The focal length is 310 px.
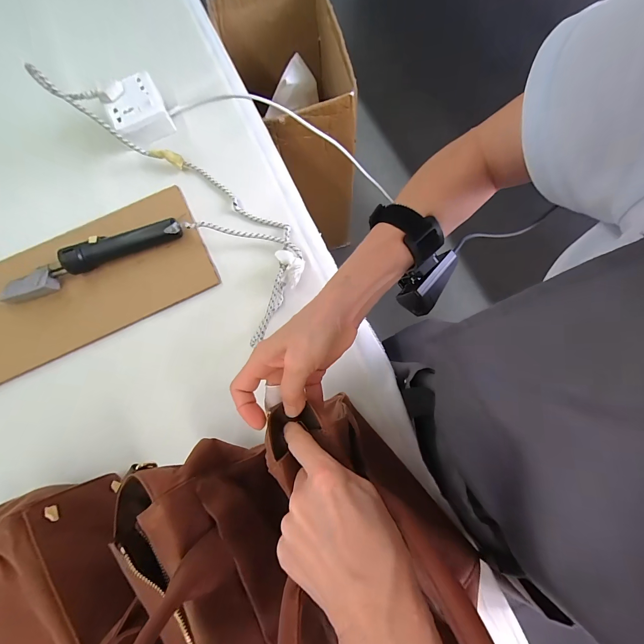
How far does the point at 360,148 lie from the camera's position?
1248 mm

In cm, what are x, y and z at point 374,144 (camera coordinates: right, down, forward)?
(22.0, -75.3, 130.1)

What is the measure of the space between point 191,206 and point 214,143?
119 millimetres

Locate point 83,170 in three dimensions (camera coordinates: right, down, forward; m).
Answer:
(-0.421, -0.267, 0.541)

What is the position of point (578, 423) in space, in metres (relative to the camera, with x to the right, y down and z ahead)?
(0.115, 0.045, 0.138)

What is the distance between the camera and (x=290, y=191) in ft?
1.71

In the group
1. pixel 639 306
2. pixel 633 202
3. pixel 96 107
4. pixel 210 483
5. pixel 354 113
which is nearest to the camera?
pixel 639 306

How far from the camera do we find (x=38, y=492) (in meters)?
0.34

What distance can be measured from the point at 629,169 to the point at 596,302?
8.0 cm

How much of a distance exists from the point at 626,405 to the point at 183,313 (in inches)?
17.63

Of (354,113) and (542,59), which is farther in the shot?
(354,113)

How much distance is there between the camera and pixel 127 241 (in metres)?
0.44

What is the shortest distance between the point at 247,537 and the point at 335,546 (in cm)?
16.1

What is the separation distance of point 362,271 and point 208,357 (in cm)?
26.1

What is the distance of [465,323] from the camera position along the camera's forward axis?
18.2cm

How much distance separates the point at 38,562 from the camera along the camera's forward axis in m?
0.27

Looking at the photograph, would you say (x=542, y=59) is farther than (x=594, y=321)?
Yes

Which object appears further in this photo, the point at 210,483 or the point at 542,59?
the point at 210,483

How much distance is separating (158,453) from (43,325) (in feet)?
0.84

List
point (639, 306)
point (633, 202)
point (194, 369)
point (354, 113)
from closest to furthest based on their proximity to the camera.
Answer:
1. point (639, 306)
2. point (633, 202)
3. point (194, 369)
4. point (354, 113)

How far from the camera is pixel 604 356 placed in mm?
130

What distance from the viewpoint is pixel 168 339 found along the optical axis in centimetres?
42.6

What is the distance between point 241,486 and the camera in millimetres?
322
